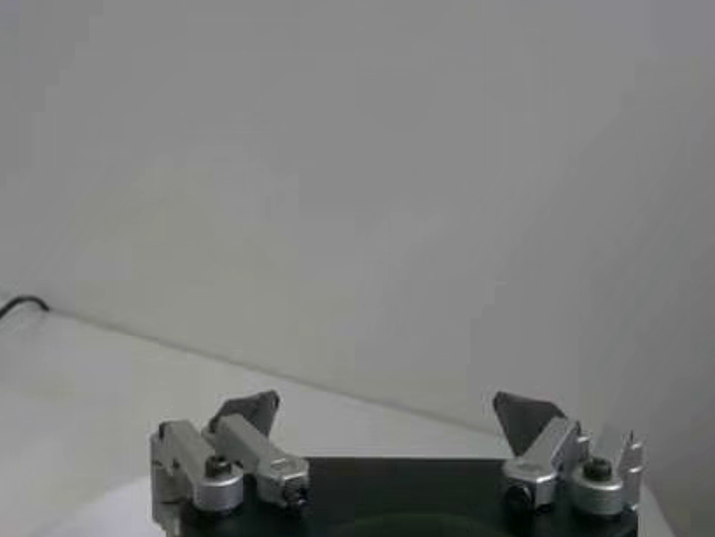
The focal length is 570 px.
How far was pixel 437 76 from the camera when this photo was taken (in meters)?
0.518

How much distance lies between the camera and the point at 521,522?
0.140 metres

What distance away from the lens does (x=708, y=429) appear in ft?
1.756

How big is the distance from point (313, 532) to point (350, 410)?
44.6cm

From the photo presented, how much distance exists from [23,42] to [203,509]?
0.626 m

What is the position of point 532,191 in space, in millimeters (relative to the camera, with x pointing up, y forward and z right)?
(70, 522, 160)

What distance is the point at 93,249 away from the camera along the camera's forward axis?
24.64 inches

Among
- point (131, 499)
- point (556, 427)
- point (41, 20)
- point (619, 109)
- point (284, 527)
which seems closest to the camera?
point (284, 527)

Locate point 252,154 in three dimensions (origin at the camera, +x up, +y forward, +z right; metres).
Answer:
(0.113, 0.569, -0.104)

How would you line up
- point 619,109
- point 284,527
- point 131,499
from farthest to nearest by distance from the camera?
point 619,109 > point 131,499 > point 284,527

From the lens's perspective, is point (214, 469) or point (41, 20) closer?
point (214, 469)

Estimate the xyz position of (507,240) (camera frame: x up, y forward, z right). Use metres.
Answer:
(0.026, 0.535, 0.141)

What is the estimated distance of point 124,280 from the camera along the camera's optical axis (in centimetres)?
62.6

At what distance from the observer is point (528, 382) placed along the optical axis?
1.838 feet

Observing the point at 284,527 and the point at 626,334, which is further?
the point at 626,334

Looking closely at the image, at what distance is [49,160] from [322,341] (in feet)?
1.160

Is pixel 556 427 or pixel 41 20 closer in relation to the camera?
pixel 556 427

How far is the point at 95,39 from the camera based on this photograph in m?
0.579

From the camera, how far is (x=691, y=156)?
0.489 m

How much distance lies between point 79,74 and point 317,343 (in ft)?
1.218

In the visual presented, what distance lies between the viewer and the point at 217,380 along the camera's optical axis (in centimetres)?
57.1

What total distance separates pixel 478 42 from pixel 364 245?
212 millimetres

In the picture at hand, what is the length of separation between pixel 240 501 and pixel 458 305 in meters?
0.433
